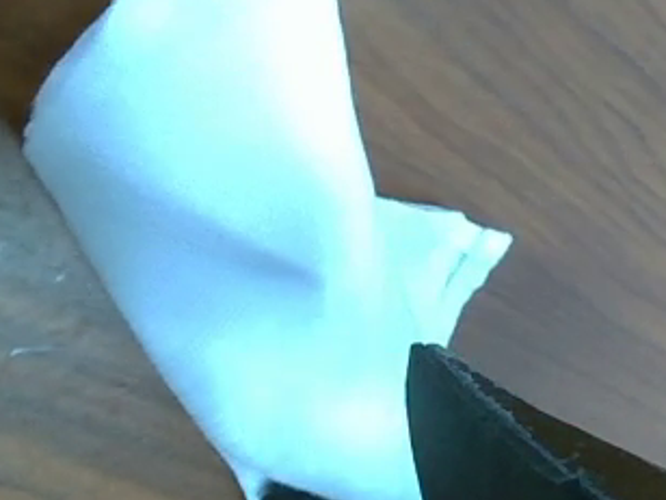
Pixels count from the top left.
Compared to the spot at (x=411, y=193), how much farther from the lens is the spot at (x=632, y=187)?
5.0 cm.
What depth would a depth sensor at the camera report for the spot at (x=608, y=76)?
25.2 cm.
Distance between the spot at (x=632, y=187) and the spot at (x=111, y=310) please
17.3 cm.
